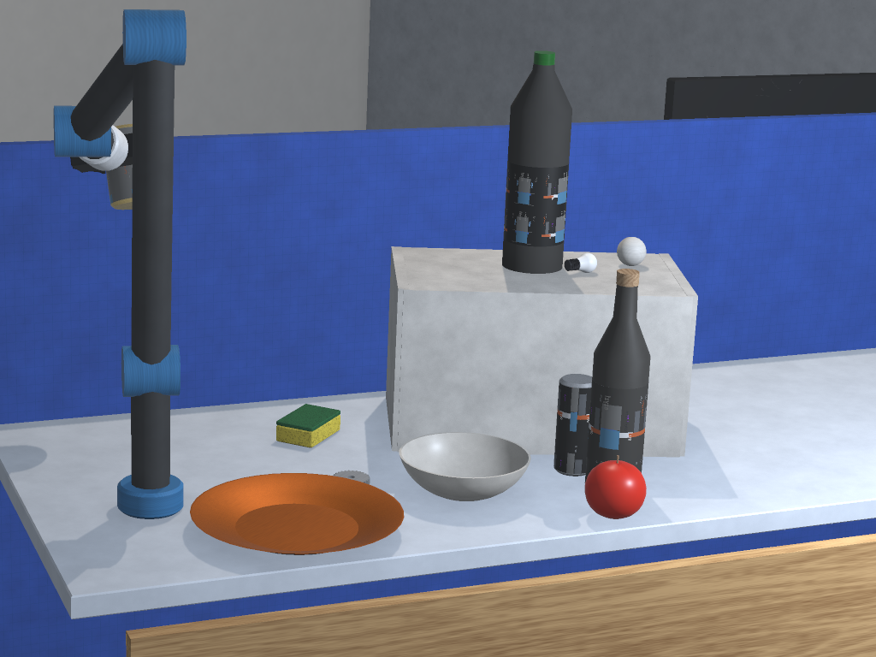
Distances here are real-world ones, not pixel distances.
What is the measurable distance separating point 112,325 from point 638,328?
823 mm

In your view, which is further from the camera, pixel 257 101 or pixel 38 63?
pixel 257 101

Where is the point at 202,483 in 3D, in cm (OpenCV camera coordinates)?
(-31.4, 20.7, 259.7)

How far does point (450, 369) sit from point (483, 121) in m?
3.861

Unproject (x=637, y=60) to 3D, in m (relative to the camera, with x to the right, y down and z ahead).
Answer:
(0.618, -0.829, 6.026)

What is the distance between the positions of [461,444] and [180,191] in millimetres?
594

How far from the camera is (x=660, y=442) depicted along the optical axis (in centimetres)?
276.6

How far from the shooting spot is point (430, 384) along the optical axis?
272.0 centimetres

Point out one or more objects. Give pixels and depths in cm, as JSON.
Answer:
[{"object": "bottle", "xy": [619, 382], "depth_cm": 257.8}, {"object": "sponge", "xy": [308, 425], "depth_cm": 274.4}]

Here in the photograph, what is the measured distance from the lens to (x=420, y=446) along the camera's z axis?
265.4 centimetres

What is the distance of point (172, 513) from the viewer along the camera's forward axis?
2.481 meters

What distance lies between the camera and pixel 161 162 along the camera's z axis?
7.626 ft

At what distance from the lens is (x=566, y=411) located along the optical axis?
8.717 ft

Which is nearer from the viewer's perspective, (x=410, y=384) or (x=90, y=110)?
(x=90, y=110)

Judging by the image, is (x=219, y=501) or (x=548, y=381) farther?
(x=548, y=381)

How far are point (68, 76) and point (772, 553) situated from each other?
4097mm

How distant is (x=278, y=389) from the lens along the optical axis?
10.004 ft

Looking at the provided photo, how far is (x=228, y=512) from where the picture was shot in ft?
8.140
